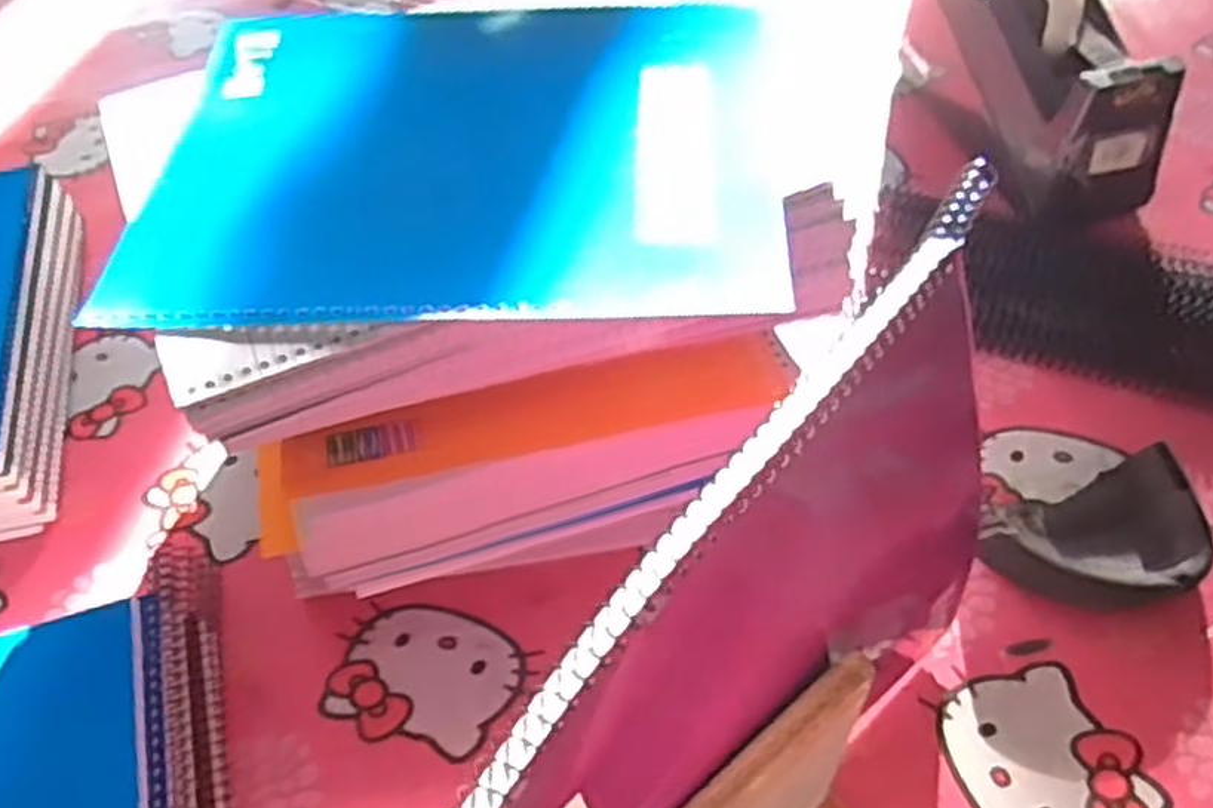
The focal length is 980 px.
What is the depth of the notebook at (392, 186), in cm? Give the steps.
Endpoints: (79, 317), (795, 299)
Real size ≈ 29.0 cm
Apparent size = √((795 − 79)² + (317 − 299)²) = 716 px
Depth = focal length × real size ÷ apparent size = 980 × 29.0 ÷ 716 = 39.7 cm
